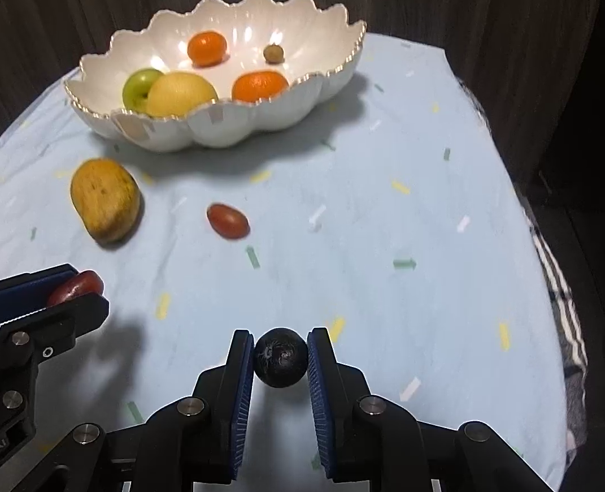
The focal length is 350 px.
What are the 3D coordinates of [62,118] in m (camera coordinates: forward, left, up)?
(0.319, 0.279, 0.152)

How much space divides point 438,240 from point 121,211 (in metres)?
0.200

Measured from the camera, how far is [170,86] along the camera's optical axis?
0.763ft

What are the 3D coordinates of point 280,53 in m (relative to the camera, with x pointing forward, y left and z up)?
(0.330, 0.021, 0.204)

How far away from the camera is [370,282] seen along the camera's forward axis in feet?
0.618

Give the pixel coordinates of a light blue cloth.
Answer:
(386, 220)

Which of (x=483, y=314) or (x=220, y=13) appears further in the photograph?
(x=220, y=13)

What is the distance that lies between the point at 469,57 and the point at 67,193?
2.200 feet

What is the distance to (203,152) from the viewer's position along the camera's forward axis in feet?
0.858

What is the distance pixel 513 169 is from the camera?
2.420ft

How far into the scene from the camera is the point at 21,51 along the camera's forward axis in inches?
19.78

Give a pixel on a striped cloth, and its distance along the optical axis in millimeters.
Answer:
[561,311], 174 millimeters

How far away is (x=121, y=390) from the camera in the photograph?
0.153 meters

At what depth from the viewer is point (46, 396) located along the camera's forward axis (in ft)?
0.479

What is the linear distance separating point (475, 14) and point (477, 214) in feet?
1.642

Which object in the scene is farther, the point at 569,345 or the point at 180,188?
the point at 180,188

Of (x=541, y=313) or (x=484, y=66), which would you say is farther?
(x=484, y=66)

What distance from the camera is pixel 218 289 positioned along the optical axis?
0.190 metres

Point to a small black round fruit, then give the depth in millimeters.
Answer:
(282, 357), 109 millimeters

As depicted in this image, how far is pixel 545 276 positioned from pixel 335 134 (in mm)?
188
